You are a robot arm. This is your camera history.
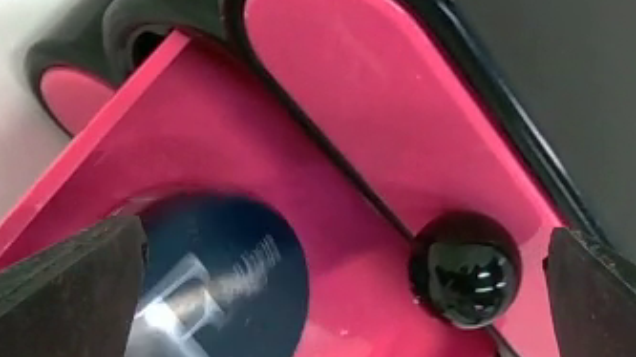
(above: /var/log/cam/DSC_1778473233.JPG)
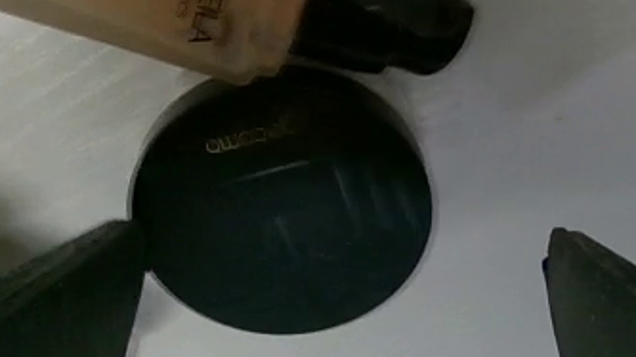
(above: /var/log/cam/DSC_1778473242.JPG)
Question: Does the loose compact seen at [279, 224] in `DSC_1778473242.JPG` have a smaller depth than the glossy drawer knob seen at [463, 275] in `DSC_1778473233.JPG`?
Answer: Yes

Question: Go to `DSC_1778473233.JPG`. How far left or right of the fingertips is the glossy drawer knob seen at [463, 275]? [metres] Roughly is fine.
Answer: 0.03 m right

